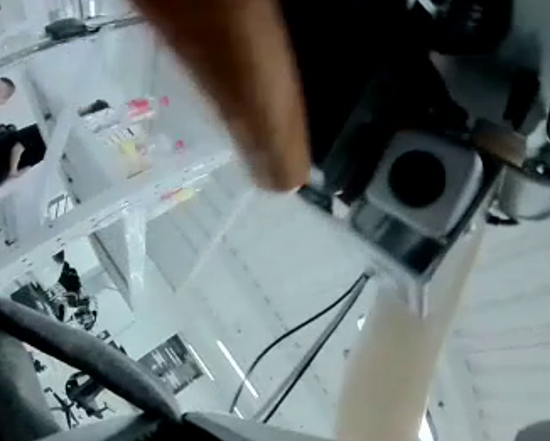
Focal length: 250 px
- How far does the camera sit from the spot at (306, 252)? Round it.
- 89 in.
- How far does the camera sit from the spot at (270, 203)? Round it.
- 91 in.
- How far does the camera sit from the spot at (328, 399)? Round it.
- 110 in.
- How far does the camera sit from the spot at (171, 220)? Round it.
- 53 in.
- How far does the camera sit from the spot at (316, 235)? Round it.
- 83 in.
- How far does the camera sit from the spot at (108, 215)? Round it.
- 13 in.
